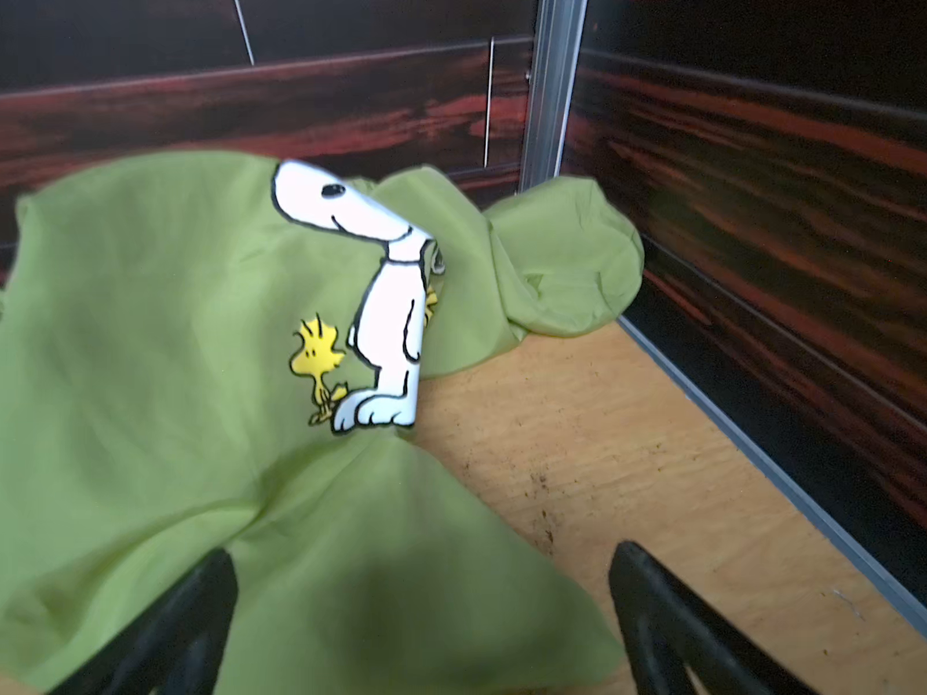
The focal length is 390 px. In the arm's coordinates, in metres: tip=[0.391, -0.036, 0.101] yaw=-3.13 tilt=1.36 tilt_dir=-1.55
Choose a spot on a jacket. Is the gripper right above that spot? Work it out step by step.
Jacket: at (139, 361)
Spot straight below the gripper: (427, 670)
Offset right in the image ≈ -0.117 m
Offset up in the image ≈ 0.084 m
Image right, in the arm's axes = (cos(yaw), sin(yaw)) = (cos(-3.13), sin(-3.13)) = (-1.000, -0.012)
Image up, in the arm's axes = (-sin(yaw), cos(yaw)) = (0.012, -1.000)
Move = offset right × image right + offset up × image up = -0.117 × (-1.000, -0.012) + 0.084 × (0.012, -1.000) = (0.118, -0.083) m
New position = tip + move = (0.391, -0.036) + (0.118, -0.083) = (0.509, -0.119) m
Length of the move = √(0.118² + (-0.083)²) = 0.144 m
Lined up (within 0.02 m)? 0.144 ≥ 0.02, so no
